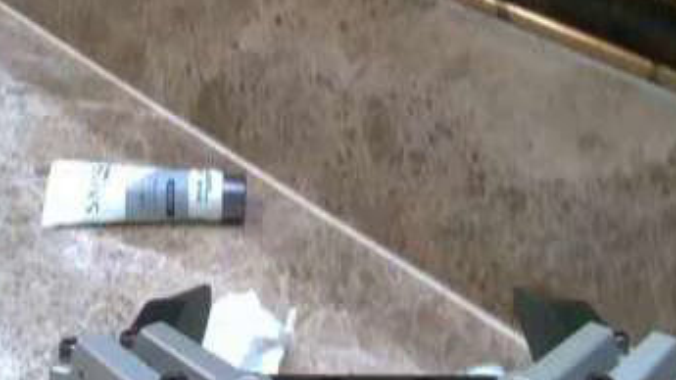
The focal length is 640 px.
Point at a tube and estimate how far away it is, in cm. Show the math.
Pixel: (144, 196)
Edges: (44, 193), (245, 193)
Apparent size = 245 − 44 = 201 px
True size ≈ 11.8 cm
Distance = focal length × true size / apparent size = 640 × 11.8 / 201 = 37.6 cm
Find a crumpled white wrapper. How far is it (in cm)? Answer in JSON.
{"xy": [247, 328], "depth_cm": 31.5}
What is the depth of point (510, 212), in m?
0.327
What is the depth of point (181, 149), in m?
0.432
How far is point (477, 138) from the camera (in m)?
0.329
